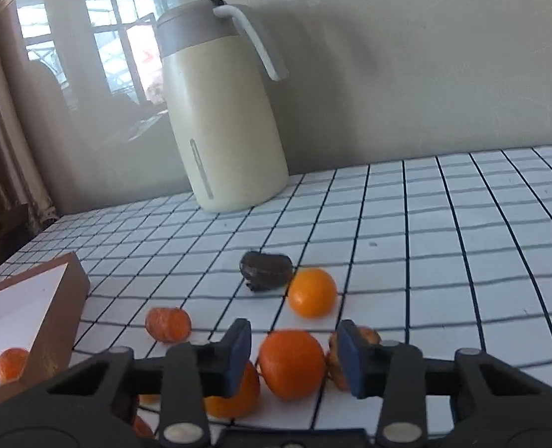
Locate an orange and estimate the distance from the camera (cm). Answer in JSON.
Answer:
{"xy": [292, 365], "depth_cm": 18.2}

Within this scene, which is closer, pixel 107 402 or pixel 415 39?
pixel 107 402

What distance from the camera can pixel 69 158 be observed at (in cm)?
71.5

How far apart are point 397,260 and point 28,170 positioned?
82.2 cm

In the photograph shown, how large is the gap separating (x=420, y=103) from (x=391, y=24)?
0.119m

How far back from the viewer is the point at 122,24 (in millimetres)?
543

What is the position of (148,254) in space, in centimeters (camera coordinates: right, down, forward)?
(-15.7, 3.6, 43.5)

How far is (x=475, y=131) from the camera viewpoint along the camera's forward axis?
46.0cm

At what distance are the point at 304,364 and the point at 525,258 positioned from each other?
0.190 m

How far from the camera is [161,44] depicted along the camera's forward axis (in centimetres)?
41.6

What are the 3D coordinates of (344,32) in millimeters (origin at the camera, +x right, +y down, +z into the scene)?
(91, -267, 459)

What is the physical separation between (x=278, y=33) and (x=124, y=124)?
1.093ft

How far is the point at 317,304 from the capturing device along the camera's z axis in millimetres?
242

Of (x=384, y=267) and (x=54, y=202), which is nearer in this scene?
(x=384, y=267)

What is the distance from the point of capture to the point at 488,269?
0.797 feet

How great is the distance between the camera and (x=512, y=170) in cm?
37.0

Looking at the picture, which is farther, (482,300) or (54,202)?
(54,202)

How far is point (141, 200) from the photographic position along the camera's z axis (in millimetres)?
702
